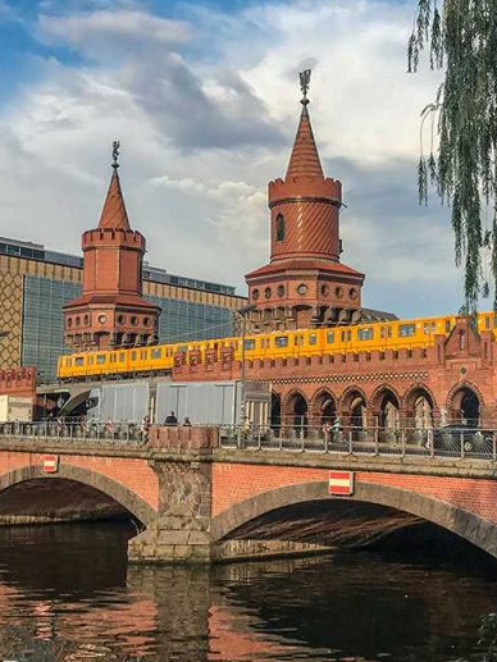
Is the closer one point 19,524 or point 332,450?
point 332,450

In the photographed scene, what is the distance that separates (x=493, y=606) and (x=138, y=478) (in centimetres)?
1741

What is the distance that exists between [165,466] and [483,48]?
104 feet

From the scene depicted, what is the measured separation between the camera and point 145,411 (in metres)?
62.7

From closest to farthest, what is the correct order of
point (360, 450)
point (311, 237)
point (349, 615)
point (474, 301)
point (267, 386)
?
point (474, 301) → point (349, 615) → point (360, 450) → point (267, 386) → point (311, 237)

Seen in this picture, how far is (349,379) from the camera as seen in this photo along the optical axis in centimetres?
6014

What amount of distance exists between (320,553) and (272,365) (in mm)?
20276

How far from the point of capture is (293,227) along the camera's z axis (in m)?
73.8

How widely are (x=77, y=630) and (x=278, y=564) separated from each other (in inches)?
561

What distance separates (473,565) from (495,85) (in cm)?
3308

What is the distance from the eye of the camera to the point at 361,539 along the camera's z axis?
46944 mm

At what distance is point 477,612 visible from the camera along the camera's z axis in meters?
33.1

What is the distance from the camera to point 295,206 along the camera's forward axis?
74164 millimetres

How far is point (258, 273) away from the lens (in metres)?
76.4

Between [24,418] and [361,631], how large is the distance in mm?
44793

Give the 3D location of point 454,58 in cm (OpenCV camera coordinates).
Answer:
(281, -373, 1403)

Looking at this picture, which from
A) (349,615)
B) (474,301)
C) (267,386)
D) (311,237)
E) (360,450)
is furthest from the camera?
(311,237)

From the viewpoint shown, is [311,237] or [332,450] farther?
[311,237]

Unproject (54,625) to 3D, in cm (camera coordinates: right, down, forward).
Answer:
(-592, 899, 3184)

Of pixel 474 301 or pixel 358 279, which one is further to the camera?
pixel 358 279

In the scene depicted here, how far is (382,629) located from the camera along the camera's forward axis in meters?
30.7

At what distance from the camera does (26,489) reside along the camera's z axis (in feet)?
192

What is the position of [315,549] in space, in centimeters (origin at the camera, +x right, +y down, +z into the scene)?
(302, 981, 4651)
